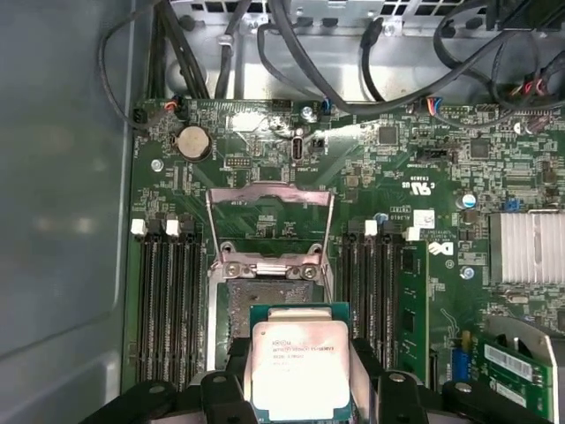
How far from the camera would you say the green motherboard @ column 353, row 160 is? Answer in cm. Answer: 22.1 cm
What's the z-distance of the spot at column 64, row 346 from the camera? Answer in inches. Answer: 6.4 in
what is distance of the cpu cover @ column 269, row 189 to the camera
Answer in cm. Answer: 21.8 cm
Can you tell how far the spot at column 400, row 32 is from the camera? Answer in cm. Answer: 24.1 cm
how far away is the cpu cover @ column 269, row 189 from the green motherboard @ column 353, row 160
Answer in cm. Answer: 5.6 cm
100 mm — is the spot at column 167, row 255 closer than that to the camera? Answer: no
